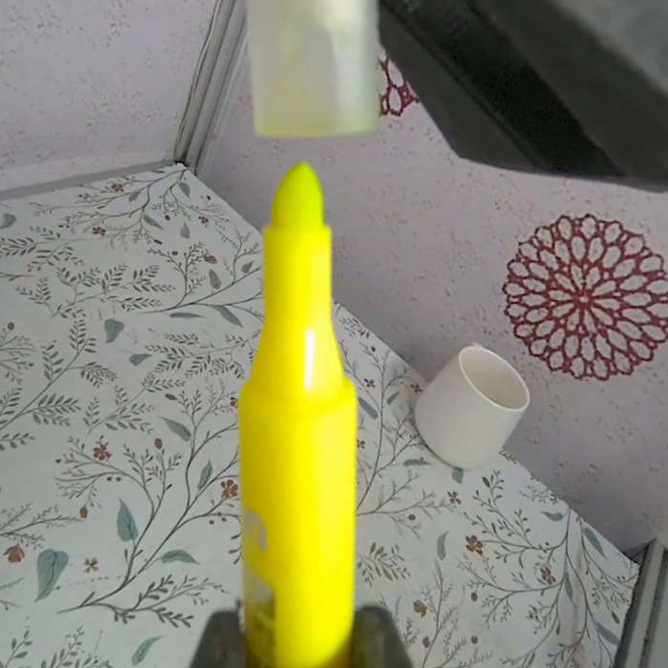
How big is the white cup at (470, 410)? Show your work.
Actual span: about 11.6 cm
Opposite edges: (435, 453), (509, 364)
Span in pixels = sqrt((509 - 435)^2 + (453 - 364)^2) = 116 px
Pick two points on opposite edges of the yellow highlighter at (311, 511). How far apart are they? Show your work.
Actual span: about 1.4 cm
Opposite edges: (243, 511), (355, 511)
Span in pixels = 355 - 243 = 112 px
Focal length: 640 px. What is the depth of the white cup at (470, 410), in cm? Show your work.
Depth = focal length * actual span / span in pixels = 640 * 11.6 / 116 = 64.0 cm
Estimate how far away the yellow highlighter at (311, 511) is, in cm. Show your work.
Depth = focal length * actual span / span in pixels = 640 * 1.4 / 112 = 8.0 cm
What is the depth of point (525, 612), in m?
0.558
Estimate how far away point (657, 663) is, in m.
0.572
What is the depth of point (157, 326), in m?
0.635
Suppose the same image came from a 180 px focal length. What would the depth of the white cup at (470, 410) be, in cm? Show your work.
Depth = focal length * actual span / span in pixels = 180 * 11.6 / 116 = 18.0 cm
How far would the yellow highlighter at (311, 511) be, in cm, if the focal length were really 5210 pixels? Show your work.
Depth = focal length * actual span / span in pixels = 5210 * 1.4 / 112 = 65.1 cm
